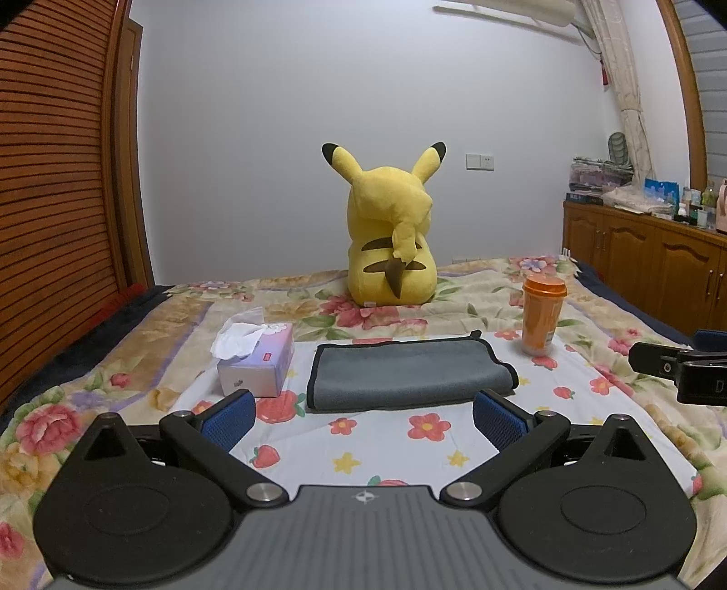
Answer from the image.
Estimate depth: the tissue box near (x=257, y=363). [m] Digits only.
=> 0.459
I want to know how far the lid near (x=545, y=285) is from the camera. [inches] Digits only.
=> 20.1
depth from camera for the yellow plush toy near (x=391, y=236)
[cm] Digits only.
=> 82.3
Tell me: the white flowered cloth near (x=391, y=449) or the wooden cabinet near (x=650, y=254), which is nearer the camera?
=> white flowered cloth
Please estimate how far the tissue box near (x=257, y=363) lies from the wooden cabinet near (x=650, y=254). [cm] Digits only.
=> 163.7
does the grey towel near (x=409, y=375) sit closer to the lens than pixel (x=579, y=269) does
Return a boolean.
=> True
